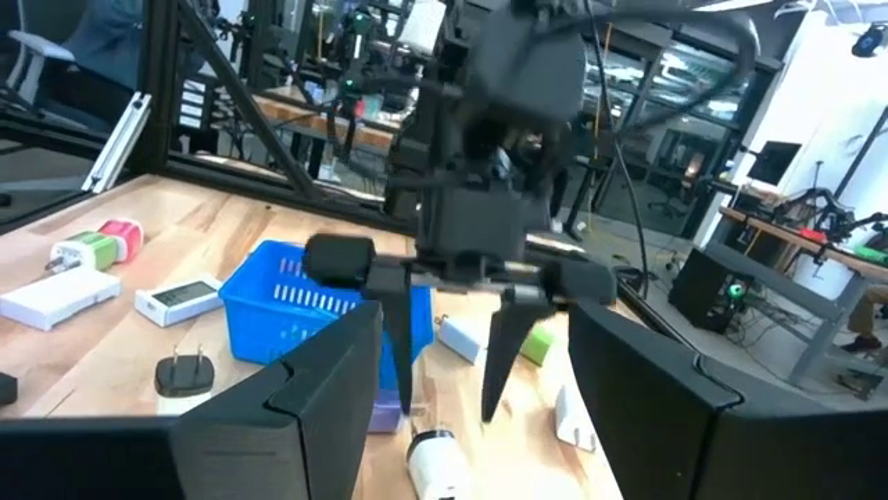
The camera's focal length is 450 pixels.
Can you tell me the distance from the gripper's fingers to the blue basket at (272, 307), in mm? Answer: 242 mm.
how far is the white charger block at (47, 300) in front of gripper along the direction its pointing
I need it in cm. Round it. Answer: 18 cm.
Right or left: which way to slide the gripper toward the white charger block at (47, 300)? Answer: Left.
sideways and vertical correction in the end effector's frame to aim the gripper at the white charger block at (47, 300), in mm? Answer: Left: 284 mm, down: 89 mm.
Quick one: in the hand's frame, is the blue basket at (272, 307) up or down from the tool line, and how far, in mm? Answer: Down: 95 mm.
